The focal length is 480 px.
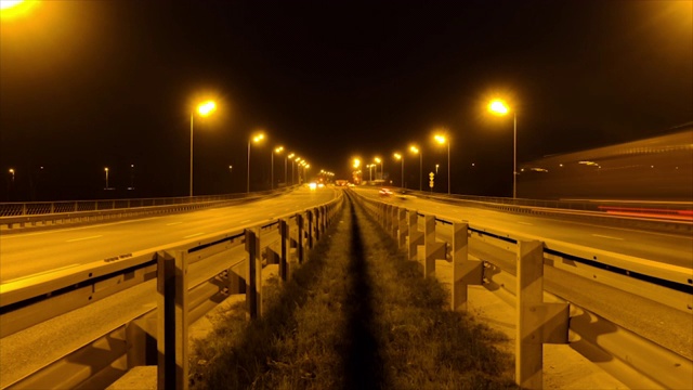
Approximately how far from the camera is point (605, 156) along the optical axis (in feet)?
88.6

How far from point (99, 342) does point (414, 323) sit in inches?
165

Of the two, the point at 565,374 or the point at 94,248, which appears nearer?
the point at 565,374

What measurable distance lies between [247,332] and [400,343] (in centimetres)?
174

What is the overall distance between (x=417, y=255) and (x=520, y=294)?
27.2 ft

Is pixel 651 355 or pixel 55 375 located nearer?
pixel 55 375

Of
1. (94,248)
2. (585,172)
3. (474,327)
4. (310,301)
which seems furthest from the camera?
(585,172)

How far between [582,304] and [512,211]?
123 feet

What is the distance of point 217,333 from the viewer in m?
5.86

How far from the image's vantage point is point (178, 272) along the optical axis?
3.34 metres

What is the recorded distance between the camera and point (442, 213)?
3731 cm

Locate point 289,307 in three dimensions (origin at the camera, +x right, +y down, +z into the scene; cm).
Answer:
(-82, 162, 695)

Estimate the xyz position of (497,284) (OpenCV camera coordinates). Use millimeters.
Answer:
(1751, 1035, 5582)

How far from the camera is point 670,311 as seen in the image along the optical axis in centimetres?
763

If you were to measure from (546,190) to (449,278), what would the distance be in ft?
130

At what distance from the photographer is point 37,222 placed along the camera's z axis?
2628 cm

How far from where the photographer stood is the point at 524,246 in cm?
395

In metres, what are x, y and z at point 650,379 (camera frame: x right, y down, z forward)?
(1.76, 1.07, 2.79)

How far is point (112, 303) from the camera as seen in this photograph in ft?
26.7

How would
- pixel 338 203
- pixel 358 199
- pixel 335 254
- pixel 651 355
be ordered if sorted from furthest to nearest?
pixel 358 199 → pixel 338 203 → pixel 335 254 → pixel 651 355

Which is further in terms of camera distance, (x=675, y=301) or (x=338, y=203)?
(x=338, y=203)

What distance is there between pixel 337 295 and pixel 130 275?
514 cm

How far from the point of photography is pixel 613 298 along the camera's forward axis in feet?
28.2
